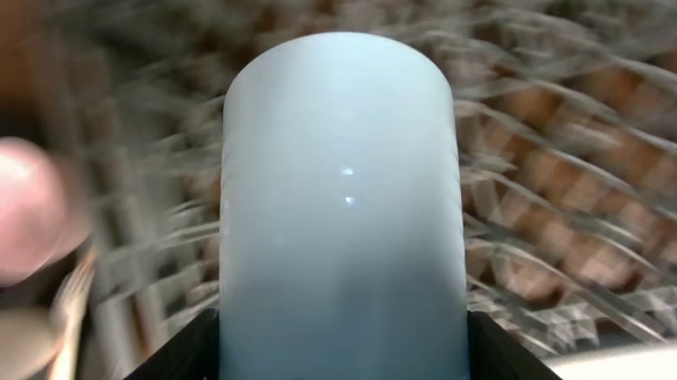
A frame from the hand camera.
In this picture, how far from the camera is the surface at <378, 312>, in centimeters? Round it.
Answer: It's roughly 7 centimeters from the lens.
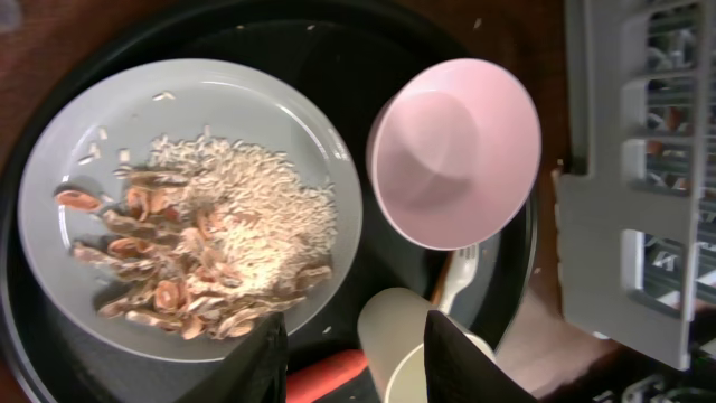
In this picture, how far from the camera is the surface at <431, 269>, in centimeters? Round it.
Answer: It's roughly 30 centimeters from the lens.
